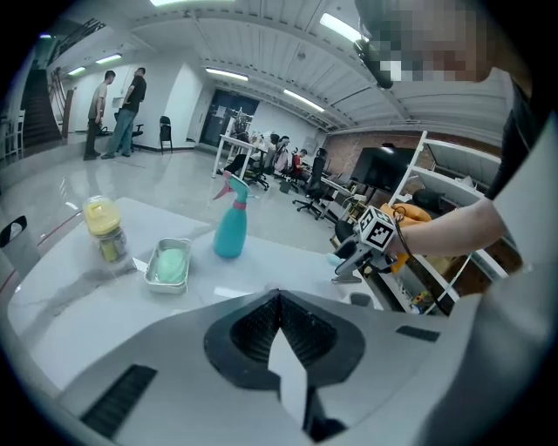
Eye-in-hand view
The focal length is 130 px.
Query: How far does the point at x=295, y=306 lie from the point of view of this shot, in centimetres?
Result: Close to 8.3 cm.
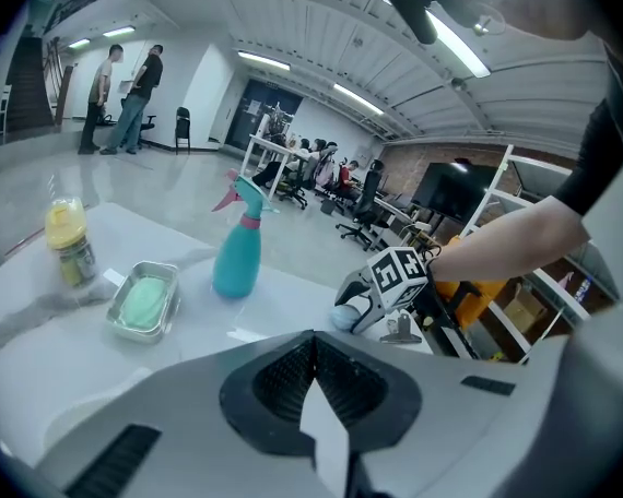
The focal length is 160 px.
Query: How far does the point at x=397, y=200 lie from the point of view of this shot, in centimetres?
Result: Close to 269.0 cm.
